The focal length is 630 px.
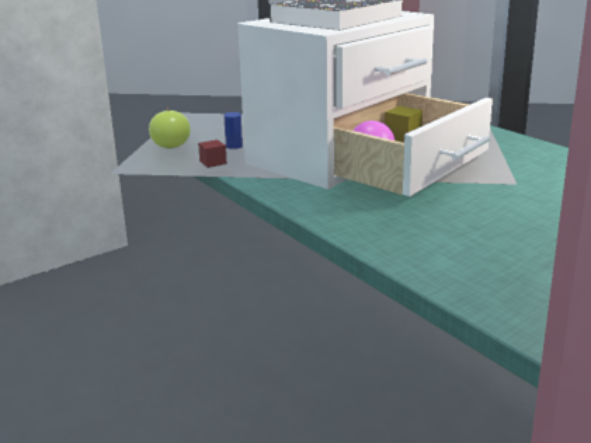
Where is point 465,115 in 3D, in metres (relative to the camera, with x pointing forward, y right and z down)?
(0.973, 0.270, -0.168)

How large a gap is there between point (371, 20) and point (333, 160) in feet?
0.782

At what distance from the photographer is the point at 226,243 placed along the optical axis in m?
2.243

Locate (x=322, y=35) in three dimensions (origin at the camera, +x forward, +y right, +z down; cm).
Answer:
(88.2, 3.8, -26.5)

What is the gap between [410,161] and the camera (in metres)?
0.882

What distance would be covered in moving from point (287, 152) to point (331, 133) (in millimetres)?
96

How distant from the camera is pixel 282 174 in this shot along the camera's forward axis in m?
1.038

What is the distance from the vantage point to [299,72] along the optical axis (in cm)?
93.5

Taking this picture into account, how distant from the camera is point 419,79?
107.3 centimetres

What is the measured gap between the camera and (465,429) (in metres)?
1.412

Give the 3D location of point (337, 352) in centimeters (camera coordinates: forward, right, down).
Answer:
(167.7, 11.3, 33.4)

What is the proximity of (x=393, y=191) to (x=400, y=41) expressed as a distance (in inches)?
10.30

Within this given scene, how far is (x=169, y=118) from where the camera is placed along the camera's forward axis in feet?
3.722

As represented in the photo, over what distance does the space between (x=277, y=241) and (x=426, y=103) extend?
1.194m

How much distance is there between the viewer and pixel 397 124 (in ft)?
3.635

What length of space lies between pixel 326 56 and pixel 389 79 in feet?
0.517

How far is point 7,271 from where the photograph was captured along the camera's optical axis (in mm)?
2050
